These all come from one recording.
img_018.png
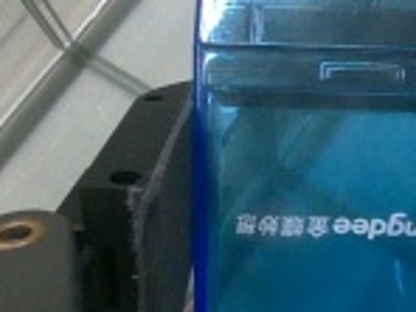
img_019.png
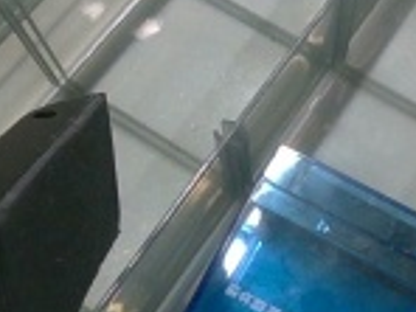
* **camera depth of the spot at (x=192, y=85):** 183 millimetres.
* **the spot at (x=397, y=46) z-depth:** 180 millimetres.
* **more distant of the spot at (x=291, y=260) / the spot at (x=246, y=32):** The spot at (x=246, y=32).
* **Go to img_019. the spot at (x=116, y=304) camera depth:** 126 millimetres.
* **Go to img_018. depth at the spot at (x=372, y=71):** 94 millimetres.
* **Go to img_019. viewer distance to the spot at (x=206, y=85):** 182 millimetres.
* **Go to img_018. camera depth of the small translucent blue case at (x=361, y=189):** 92 millimetres.
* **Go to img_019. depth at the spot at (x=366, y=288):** 138 millimetres.
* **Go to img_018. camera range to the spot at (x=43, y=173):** 160 millimetres.
